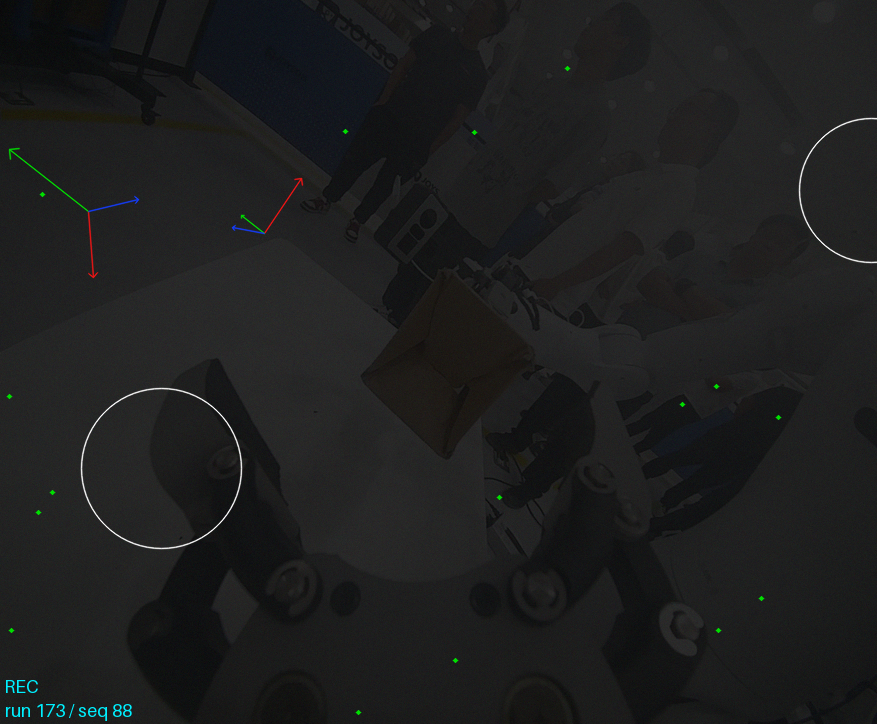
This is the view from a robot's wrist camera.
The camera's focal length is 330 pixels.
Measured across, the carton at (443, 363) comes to 0.087 m.
